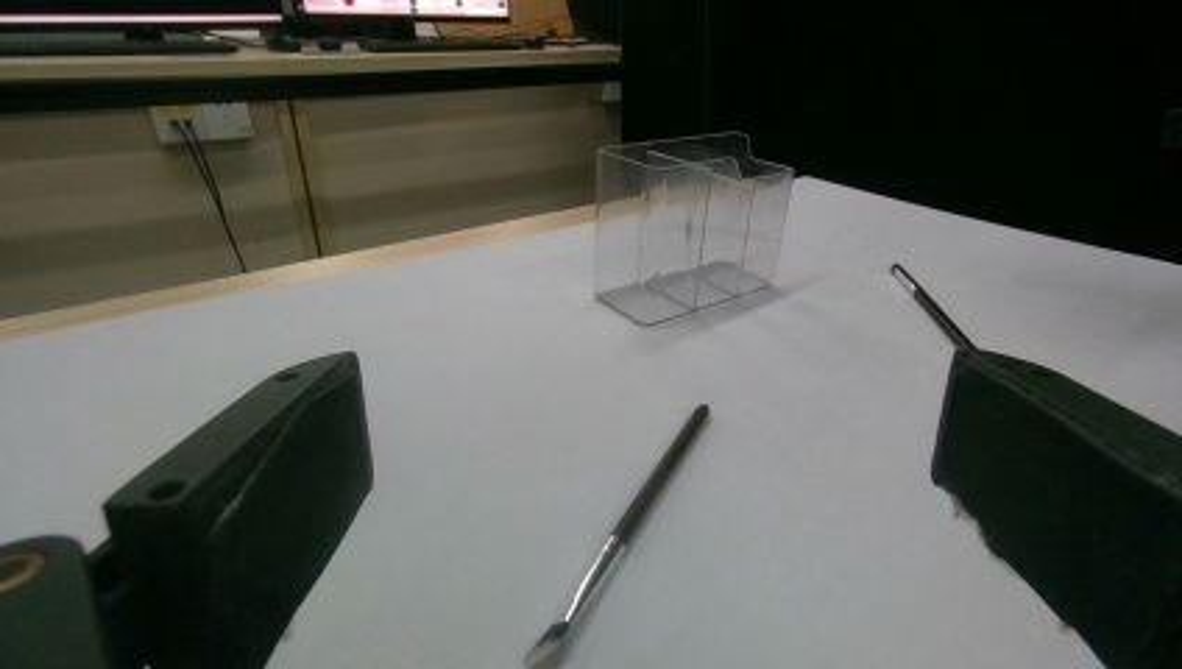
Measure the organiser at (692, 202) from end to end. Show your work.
Actual size ≈ 12.3 cm
Edges: (694, 137), (694, 310)
Size in pixels = 310 − 137 = 173 px
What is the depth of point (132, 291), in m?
1.25
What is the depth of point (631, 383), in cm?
32.7
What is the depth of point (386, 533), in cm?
22.9
